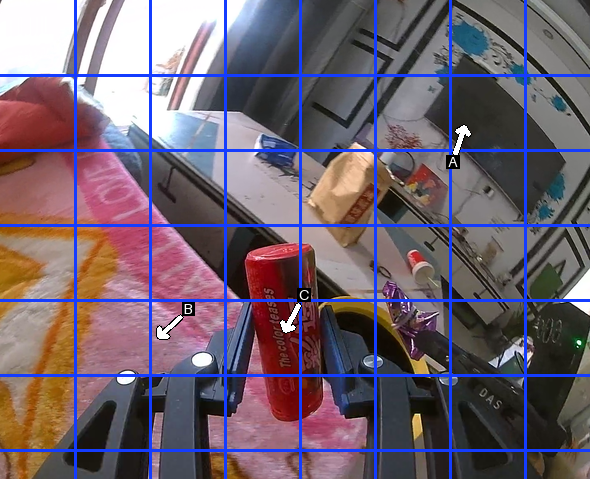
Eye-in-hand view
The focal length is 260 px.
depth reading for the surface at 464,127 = 158.4 cm
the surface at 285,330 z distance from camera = 10.2 cm
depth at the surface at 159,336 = 17.8 cm
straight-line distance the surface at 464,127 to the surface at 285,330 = 223.1 cm
